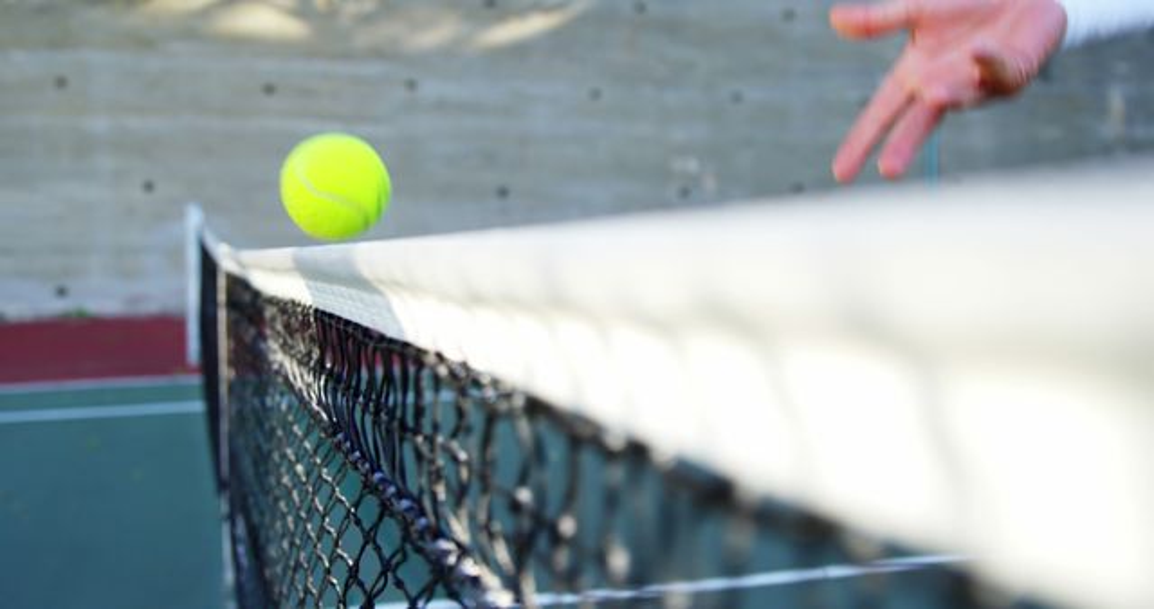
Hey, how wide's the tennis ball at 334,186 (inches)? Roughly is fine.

3

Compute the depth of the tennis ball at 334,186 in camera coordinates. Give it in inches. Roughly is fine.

46

